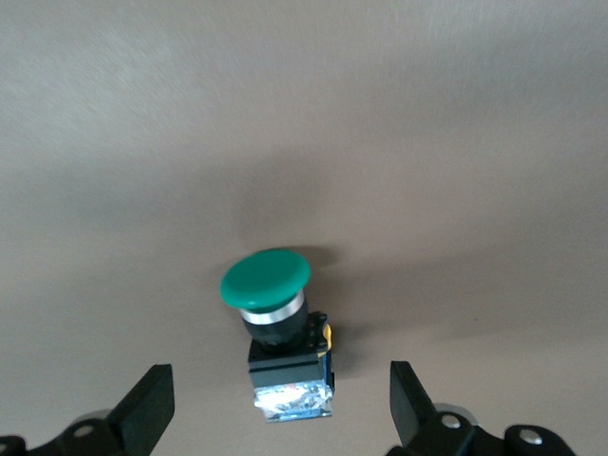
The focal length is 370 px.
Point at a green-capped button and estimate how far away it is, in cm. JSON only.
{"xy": [264, 280], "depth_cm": 14.9}
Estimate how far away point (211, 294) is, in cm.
18.0
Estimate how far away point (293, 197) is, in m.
0.159
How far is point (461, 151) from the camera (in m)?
0.148
